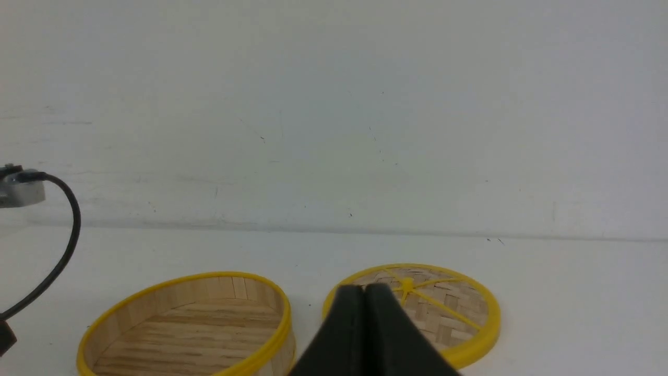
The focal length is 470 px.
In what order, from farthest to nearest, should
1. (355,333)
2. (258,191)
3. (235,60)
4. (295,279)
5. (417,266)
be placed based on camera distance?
(258,191) → (235,60) → (295,279) → (417,266) → (355,333)

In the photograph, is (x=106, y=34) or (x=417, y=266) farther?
(x=106, y=34)

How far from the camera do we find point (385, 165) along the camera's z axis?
813 millimetres

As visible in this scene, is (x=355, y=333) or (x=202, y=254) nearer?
(x=355, y=333)

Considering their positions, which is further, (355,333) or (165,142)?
(165,142)

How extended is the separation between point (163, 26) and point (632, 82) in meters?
0.750

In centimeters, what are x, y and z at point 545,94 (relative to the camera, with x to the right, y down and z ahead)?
(30.4, -15.5, 72.0)

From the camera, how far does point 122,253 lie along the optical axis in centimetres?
88.3

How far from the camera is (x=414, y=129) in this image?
0.780 meters

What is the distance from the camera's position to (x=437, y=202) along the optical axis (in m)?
0.816

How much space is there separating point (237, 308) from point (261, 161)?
1.128 ft

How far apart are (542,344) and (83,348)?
0.493 meters

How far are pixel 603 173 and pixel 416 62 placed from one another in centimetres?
34.0

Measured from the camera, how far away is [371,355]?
0.300 ft

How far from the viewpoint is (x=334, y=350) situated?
0.275ft

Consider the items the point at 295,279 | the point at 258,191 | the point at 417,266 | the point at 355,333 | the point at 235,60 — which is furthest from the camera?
the point at 258,191

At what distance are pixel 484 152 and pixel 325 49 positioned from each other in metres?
0.307

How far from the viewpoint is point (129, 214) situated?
988mm

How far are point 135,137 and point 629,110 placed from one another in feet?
2.788

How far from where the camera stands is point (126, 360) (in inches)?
20.57

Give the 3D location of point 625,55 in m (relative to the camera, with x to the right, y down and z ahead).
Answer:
(0.403, -0.203, 0.679)

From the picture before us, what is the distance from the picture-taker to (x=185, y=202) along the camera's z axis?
0.944 metres

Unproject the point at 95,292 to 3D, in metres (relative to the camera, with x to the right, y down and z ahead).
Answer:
(-0.388, 0.149, 0.742)
